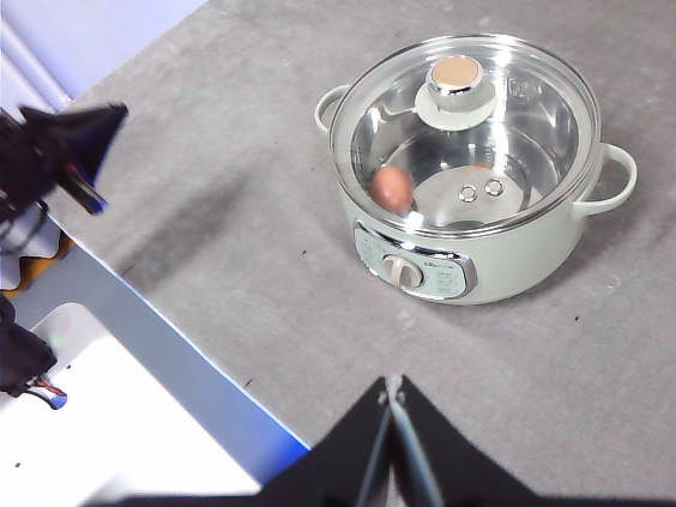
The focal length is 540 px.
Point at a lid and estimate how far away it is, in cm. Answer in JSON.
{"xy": [527, 90], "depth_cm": 51.8}
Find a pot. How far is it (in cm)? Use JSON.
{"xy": [480, 259], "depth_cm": 45.0}
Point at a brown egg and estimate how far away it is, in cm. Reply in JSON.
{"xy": [392, 187], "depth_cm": 57.0}
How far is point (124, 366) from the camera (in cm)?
56.5
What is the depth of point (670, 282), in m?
0.527
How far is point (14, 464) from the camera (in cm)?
52.3
